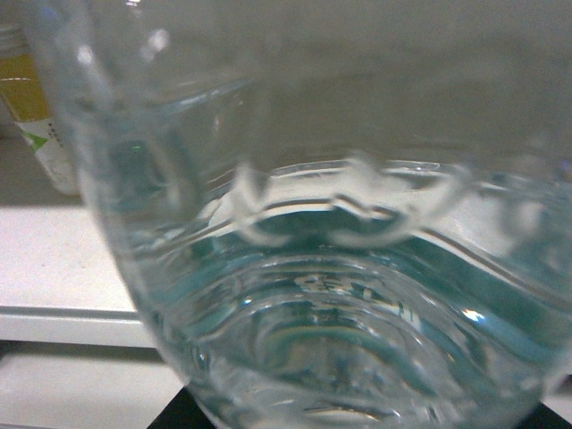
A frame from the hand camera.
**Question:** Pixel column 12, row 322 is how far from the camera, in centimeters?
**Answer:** 30.9cm

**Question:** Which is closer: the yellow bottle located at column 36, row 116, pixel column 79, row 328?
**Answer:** pixel column 79, row 328

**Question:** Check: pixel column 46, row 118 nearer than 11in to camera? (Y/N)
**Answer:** N

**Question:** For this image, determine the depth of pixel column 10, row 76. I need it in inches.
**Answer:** 13.7in

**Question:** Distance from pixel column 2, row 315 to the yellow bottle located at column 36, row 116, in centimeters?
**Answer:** 20.1cm

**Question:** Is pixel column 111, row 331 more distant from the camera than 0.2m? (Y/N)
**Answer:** Y

